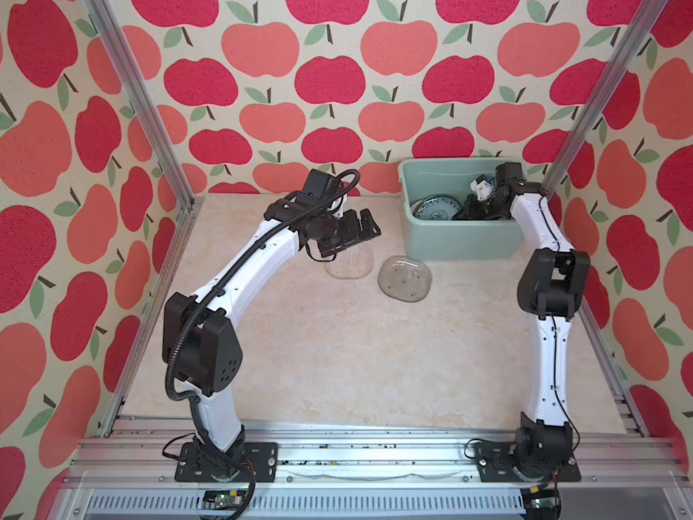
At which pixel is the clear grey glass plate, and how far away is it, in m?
(402, 278), 1.047 m
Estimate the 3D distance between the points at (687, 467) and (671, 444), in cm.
4.2
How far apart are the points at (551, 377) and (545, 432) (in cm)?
9.6
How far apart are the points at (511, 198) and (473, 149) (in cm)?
36.3
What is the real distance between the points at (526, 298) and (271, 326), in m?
0.60
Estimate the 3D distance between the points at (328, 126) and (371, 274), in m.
0.44
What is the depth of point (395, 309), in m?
0.98
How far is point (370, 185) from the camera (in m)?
1.24
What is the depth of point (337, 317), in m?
0.96
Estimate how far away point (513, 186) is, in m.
0.83
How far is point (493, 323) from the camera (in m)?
0.95
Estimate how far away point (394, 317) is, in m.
0.96
